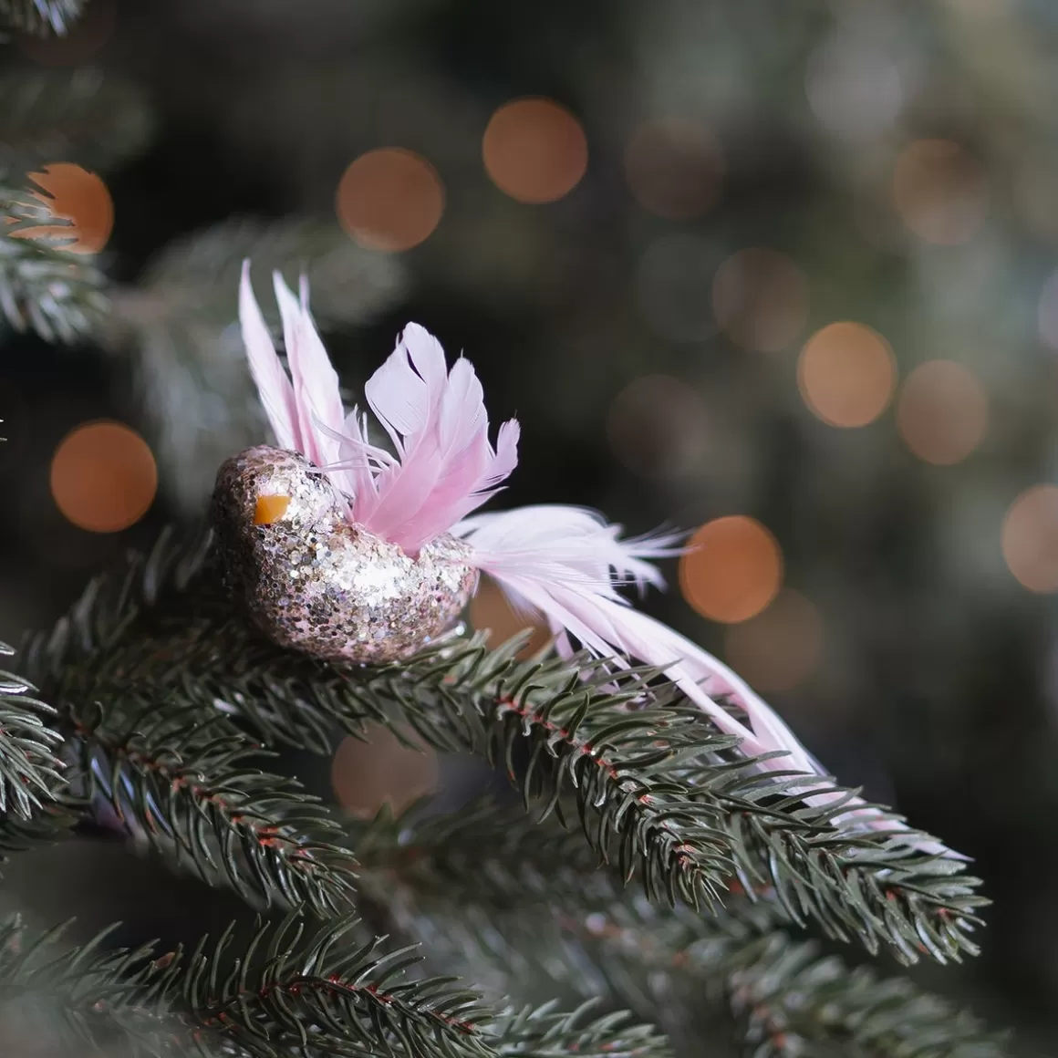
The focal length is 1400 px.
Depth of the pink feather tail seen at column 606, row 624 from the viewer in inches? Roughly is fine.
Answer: 11
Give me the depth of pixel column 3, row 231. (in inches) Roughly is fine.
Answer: 11
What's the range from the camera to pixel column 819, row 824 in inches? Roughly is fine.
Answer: 10
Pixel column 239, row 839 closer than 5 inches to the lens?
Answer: no
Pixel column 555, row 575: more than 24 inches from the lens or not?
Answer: no
